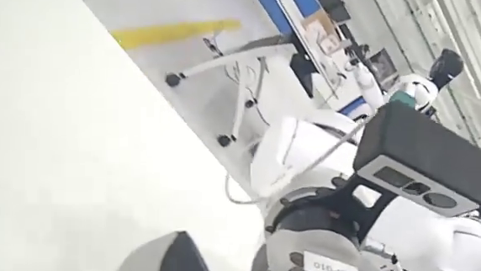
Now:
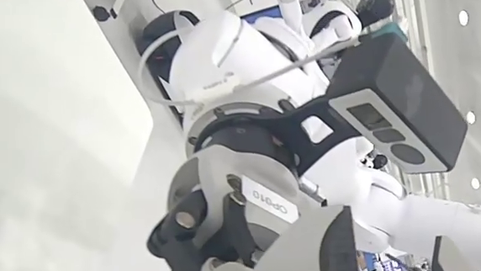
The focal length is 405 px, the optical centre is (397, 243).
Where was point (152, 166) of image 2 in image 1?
hidden
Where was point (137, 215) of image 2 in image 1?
out of view
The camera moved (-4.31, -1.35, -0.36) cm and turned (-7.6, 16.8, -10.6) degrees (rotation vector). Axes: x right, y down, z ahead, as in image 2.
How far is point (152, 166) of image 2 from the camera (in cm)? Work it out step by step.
Same point in image 1: hidden, so can't triangulate
Depth ≈ 186.7 cm
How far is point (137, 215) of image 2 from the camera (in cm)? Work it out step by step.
Same point in image 1: out of view, so can't triangulate
Depth ≈ 160.8 cm
